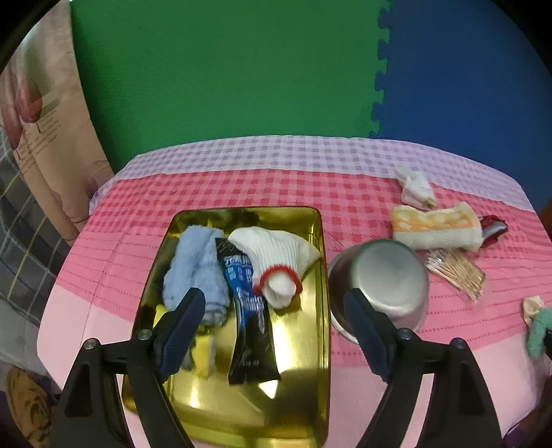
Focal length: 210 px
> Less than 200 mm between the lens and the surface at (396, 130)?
nope
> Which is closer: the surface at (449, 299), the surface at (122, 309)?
the surface at (449, 299)
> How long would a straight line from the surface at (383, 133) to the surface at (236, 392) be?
538 mm
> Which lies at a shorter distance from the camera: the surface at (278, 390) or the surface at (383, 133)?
the surface at (278, 390)
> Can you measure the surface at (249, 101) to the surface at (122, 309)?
451 mm
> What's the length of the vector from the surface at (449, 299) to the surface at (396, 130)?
385 mm
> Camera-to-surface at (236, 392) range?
158 mm
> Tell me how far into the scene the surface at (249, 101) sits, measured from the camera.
393 mm
